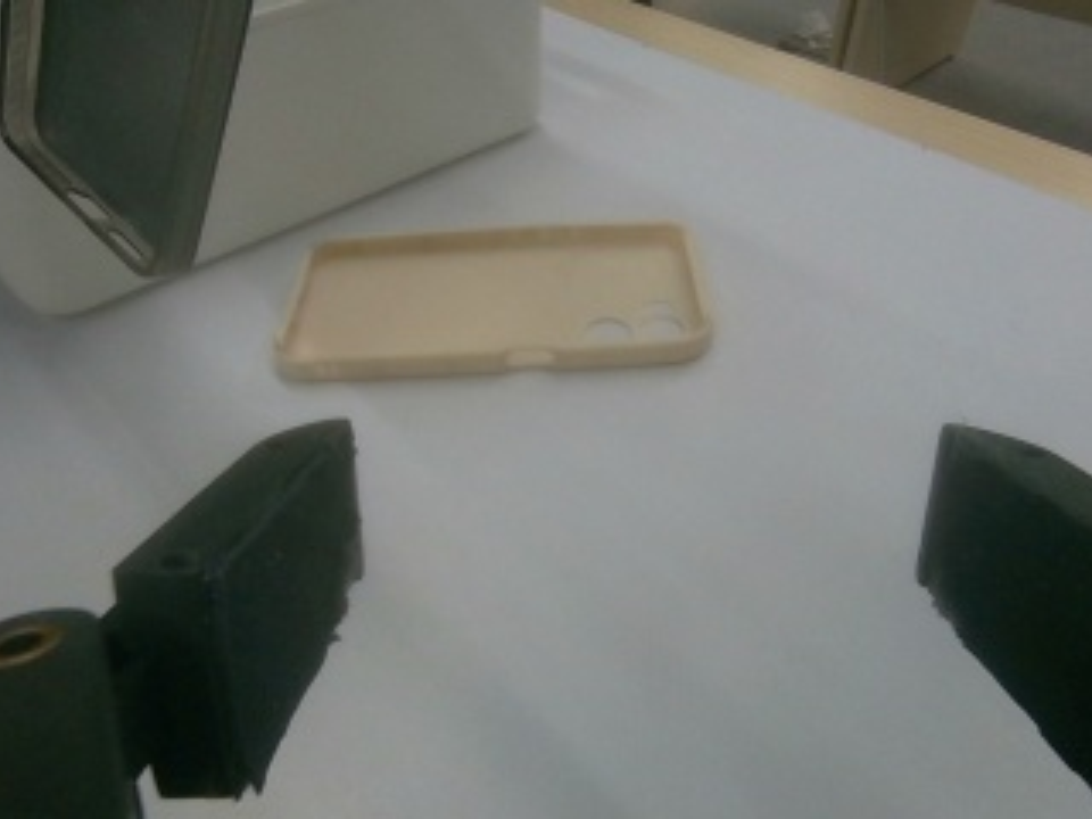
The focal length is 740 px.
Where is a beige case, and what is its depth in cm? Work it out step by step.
Location: (499, 298)
Edges: (288, 312), (704, 290)
Apparent span = sqrt((704 - 288)^2 + (312 - 290)^2) = 417 px
Actual span ≈ 16.9 cm
Depth = focal length * actual span / apparent span = 740 * 16.9 / 417 = 30.0 cm
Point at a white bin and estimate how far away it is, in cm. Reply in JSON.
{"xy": [363, 104], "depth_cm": 33.1}
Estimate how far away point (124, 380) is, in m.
0.28
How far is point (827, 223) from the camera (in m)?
0.33
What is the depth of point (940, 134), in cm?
42.0
